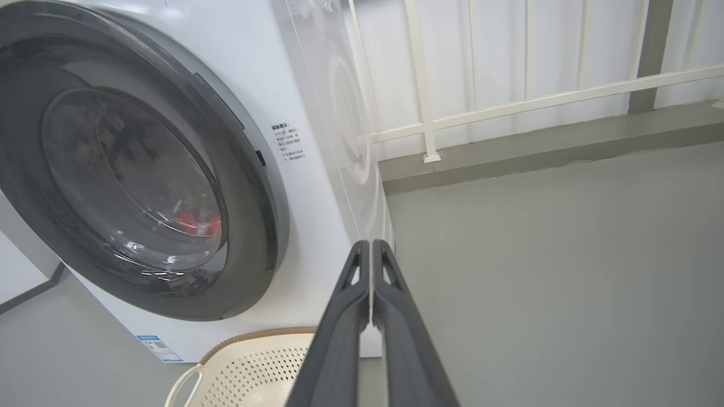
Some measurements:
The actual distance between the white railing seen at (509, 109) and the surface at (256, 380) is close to 1149 mm.
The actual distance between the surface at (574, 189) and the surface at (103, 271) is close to 1172 mm.
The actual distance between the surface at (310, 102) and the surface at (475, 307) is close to 532 mm.
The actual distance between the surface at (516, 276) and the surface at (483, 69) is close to 775 mm.
